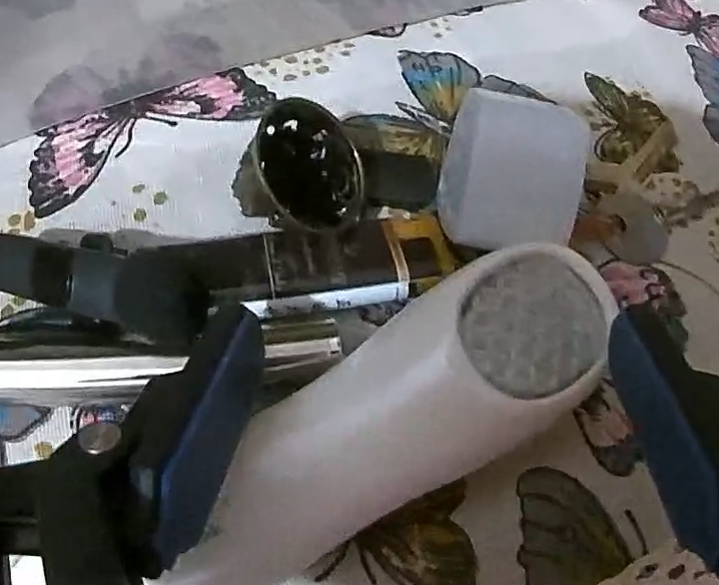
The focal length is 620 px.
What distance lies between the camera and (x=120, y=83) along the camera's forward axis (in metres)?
0.166

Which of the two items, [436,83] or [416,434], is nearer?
[416,434]

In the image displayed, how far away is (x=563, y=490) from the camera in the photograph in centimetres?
13.2

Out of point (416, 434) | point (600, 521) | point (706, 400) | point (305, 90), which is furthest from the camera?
point (305, 90)

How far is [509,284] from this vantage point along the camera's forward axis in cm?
12.0

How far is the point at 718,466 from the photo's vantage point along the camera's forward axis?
68mm

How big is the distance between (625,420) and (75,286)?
13.2 cm

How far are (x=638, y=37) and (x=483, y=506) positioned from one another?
0.648ft

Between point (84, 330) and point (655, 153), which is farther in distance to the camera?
point (655, 153)

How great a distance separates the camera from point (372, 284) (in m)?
0.144

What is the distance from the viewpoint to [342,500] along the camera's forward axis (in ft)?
0.349

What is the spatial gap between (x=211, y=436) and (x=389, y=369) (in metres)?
0.036

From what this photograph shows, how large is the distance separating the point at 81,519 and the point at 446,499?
84 millimetres

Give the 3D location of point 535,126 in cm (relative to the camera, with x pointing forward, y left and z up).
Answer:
(13.3, -4.0, 3.7)

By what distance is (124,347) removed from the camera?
0.130 meters

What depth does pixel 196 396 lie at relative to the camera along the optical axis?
0.089 m

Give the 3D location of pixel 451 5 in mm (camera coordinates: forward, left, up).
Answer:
(205, -33, 104)
